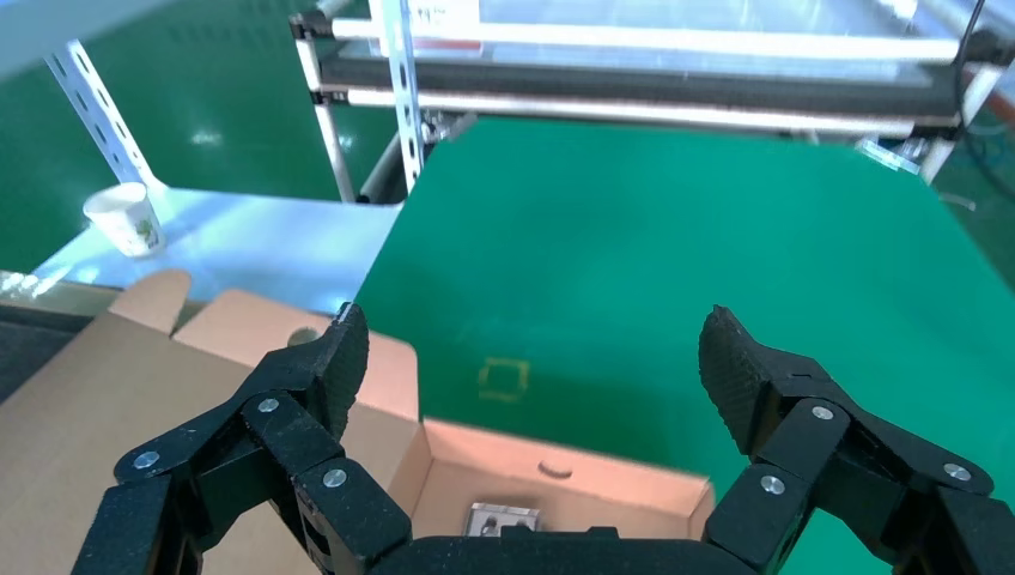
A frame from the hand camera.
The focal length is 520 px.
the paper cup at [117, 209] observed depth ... 62.5 cm
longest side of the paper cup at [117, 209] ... 9.0 cm
